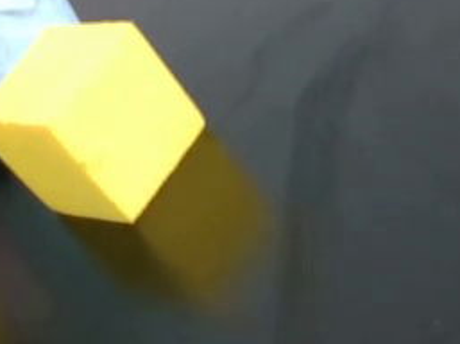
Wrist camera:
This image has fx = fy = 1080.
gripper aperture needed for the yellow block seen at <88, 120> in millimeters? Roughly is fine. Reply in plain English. 44 millimetres or so.
